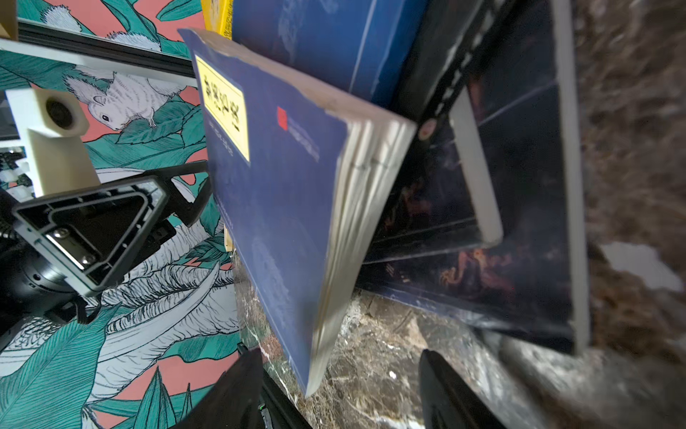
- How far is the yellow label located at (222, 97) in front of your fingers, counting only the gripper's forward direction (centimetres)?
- around 7.8 cm
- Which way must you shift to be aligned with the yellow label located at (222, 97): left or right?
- left
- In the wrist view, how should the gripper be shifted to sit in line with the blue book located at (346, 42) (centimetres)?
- 0.1 cm to the right / 10.0 cm up
